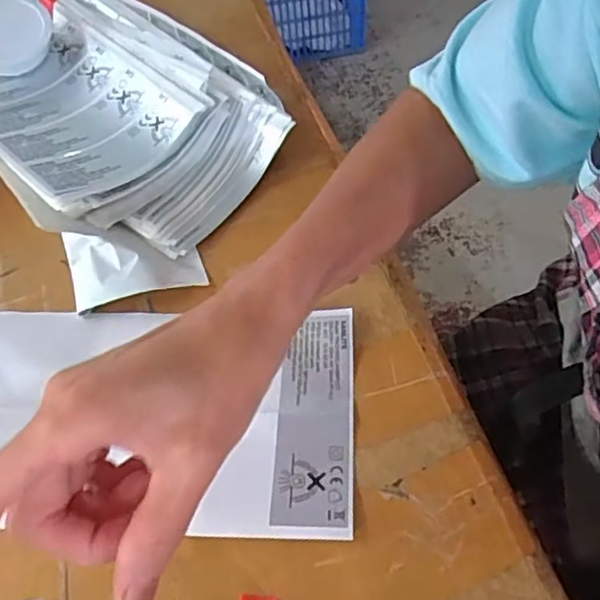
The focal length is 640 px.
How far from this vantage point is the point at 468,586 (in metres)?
0.32

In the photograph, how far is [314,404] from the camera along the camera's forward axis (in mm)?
374

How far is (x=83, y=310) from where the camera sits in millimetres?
412

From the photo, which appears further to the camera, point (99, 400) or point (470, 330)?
point (470, 330)

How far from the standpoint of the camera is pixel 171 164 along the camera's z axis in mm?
446

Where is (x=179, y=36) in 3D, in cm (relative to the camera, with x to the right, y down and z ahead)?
(-9.8, -21.5, 50.3)

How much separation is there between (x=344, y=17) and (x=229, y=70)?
4.486ft

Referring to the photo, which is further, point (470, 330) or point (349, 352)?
point (470, 330)

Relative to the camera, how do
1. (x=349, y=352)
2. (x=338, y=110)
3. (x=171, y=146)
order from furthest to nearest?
(x=338, y=110) > (x=171, y=146) > (x=349, y=352)

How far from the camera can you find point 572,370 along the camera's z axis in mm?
385

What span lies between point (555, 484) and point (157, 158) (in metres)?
0.36

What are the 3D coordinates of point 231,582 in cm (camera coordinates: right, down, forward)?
(-3.3, 13.6, 33.4)

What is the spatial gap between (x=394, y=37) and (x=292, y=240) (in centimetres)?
168.7

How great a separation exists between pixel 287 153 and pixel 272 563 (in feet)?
0.89

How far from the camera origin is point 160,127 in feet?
1.47

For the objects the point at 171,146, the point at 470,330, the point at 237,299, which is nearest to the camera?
the point at 237,299

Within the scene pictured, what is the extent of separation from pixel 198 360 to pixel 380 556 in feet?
0.51

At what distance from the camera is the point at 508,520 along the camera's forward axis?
337 mm

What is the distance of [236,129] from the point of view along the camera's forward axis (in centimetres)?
45.9

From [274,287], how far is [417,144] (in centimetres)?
14.3

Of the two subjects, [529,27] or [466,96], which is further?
[466,96]

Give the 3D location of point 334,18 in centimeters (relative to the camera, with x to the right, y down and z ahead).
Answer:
(9.4, -77.3, 168.6)

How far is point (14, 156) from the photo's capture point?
429mm
